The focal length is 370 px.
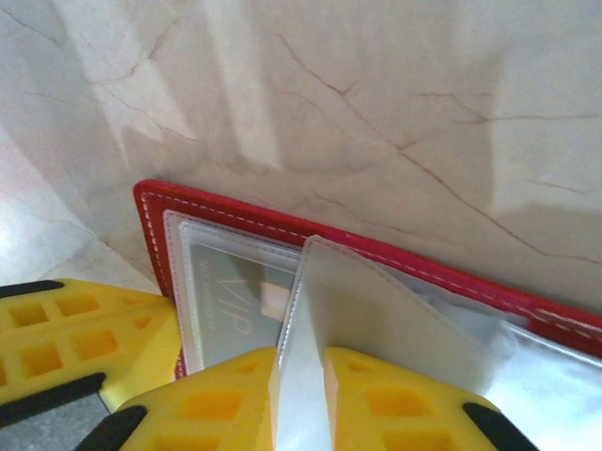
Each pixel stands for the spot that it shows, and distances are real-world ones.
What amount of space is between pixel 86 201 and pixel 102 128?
35 millimetres

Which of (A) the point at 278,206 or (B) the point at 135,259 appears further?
(B) the point at 135,259

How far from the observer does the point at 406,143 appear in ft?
0.22

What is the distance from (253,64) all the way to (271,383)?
6.4cm

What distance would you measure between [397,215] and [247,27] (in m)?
0.05

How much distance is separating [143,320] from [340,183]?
3.01 inches

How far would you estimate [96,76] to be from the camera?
98mm

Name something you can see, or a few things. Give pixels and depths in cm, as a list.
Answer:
- pocket (235,282): 10.1 cm
- holder (395,252): 7.6 cm

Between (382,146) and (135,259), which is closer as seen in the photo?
(382,146)

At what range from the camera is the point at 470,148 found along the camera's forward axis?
2.42 inches

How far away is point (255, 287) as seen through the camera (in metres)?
0.10

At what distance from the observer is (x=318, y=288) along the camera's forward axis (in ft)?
0.29

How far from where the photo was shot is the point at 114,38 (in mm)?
89

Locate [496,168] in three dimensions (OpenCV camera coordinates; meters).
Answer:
(0.033, -0.010, 0.061)

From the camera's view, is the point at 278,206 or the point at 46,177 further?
the point at 46,177

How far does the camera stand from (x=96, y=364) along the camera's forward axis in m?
0.09

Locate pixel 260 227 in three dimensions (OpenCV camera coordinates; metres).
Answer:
(-0.009, 0.000, 0.090)

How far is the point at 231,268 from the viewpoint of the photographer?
99 millimetres
